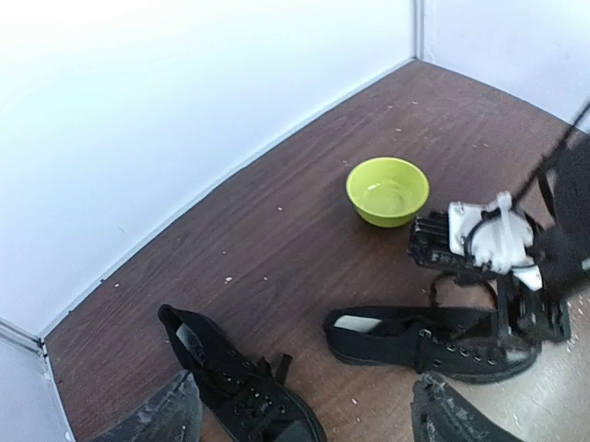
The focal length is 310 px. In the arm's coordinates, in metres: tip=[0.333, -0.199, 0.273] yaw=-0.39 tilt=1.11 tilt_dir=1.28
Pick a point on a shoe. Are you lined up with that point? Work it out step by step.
Shoe: pixel (443, 331)
Where the gripper would land if lowered vertically: (350, 424)
Error right in the image ≈ 0.103 m
Error up in the image ≈ 0.080 m
Image right, in the arm's axes = (cos(yaw), sin(yaw)) = (cos(-0.39), sin(-0.39)) = (0.925, -0.380)
Image up, in the arm's axes = (-sin(yaw), cos(yaw)) = (0.380, 0.925)
Move = error right × image right + error up × image up = 0.103 × (0.925, -0.380) + 0.080 × (0.380, 0.925) = (0.126, 0.035) m
New position = tip + move = (0.333, -0.199) + (0.126, 0.035) = (0.459, -0.164) m
Length of the move = √(0.126² + 0.035²) = 0.131 m
Lined up (within 0.02 m)? 0.131 ≥ 0.02, so no
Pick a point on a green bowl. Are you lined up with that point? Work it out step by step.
Green bowl: pixel (385, 188)
Where the gripper would land if lowered vertically: (350, 424)
Error right in the image ≈ 0.078 m
Error up in the image ≈ 0.320 m
Image right, in the arm's axes = (cos(yaw), sin(yaw)) = (cos(-0.39), sin(-0.39)) = (0.925, -0.380)
Image up, in the arm's axes = (-sin(yaw), cos(yaw)) = (0.380, 0.925)
Move = error right × image right + error up × image up = 0.078 × (0.925, -0.380) + 0.320 × (0.380, 0.925) = (0.194, 0.266) m
New position = tip + move = (0.333, -0.199) + (0.194, 0.266) = (0.527, 0.067) m
Length of the move = √(0.194² + 0.266²) = 0.329 m
Lined up (within 0.02 m)? 0.329 ≥ 0.02, so no
